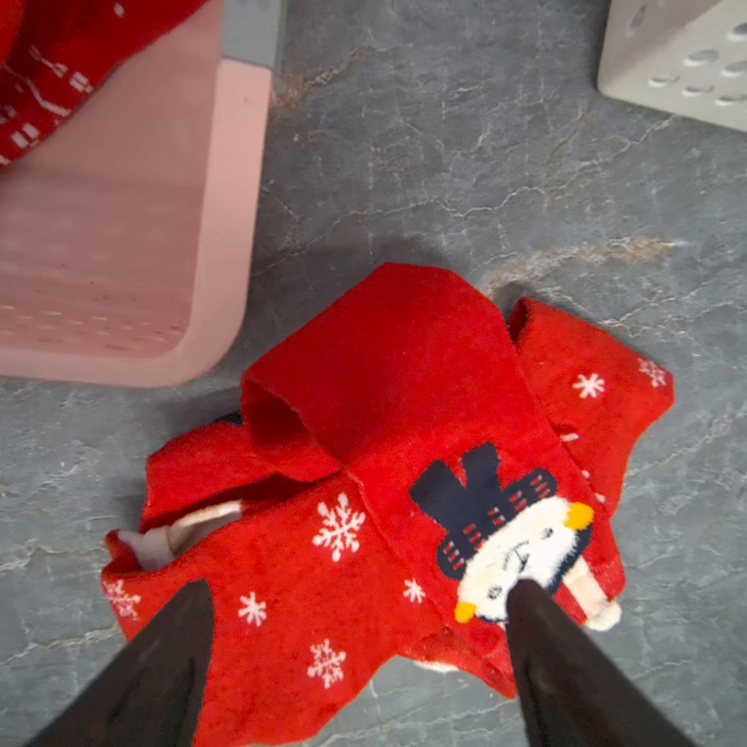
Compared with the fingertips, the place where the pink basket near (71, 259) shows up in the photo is higher.
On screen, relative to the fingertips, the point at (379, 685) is lower.
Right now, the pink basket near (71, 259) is 15.3 centimeters from the gripper tips.
